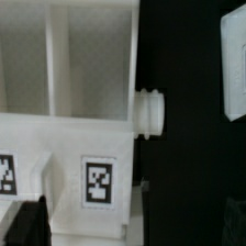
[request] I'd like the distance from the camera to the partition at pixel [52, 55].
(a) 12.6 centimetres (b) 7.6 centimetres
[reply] (a)
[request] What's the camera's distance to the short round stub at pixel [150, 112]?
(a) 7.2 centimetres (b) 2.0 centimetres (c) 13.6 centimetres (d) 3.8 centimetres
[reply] (c)
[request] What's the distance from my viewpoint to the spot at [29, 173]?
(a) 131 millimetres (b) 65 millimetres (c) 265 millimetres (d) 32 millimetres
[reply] (a)
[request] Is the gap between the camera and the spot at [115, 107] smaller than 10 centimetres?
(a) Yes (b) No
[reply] (b)
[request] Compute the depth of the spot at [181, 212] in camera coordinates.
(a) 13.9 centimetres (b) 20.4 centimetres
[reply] (b)
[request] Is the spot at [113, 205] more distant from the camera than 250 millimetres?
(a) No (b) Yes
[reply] (a)
